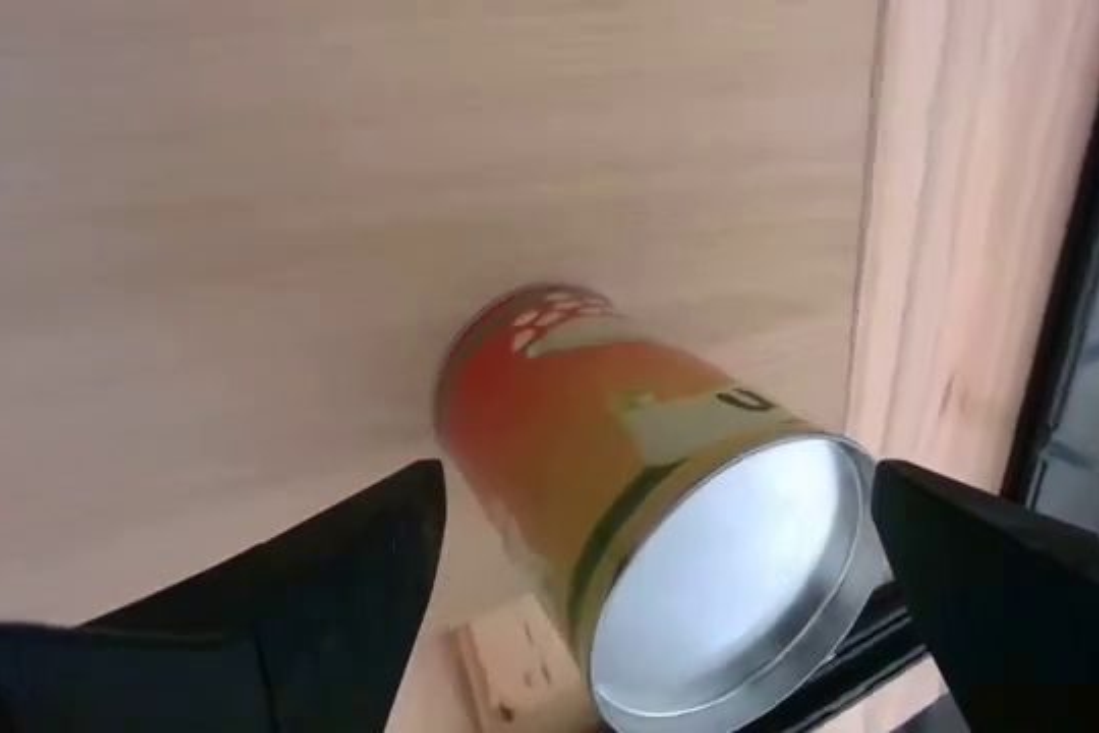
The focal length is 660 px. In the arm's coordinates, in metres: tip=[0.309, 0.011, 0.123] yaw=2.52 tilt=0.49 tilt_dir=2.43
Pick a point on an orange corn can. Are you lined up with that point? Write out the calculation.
Orange corn can: at (633, 489)
Going straight down, the gripper lands at: (647, 461)
Gap right in the image ≈ -0.003 m
Gap up in the image ≈ -0.004 m
Image right, in the arm's axes = (cos(yaw), sin(yaw)) = (cos(2.52), sin(2.52)) = (-0.813, 0.582)
Image up, in the arm's axes = (-sin(yaw), cos(yaw)) = (-0.582, -0.813)
Move = gap right · image right + gap up · image up = -0.003 · (-0.813, 0.582) + (-0.004) · (-0.582, -0.813) = (0.005, 0.002) m
Target = tip + move = (0.309, 0.011) + (0.005, 0.002) = (0.314, 0.013) m
Length of the move = √(0.005² + 0.002²) = 0.005 m
Lined up (within 0.02 m)? 0.005 < 0.02, so yes
